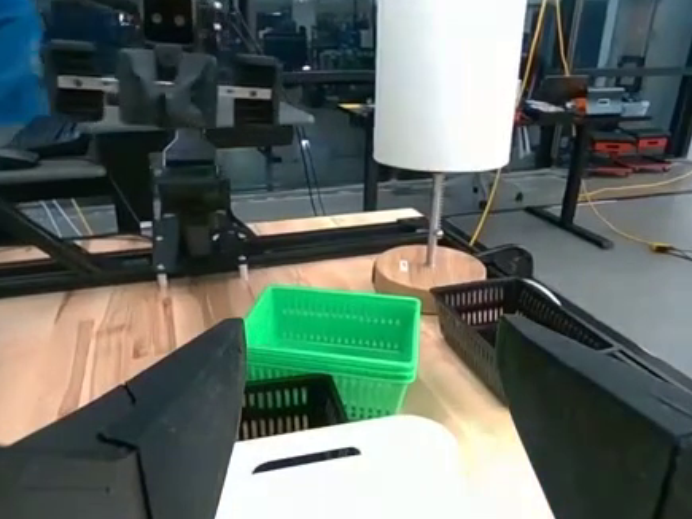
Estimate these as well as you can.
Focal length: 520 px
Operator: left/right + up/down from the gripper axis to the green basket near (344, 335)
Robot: 5 mm right, 202 mm down
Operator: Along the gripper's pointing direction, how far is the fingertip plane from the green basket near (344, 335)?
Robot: 350 mm
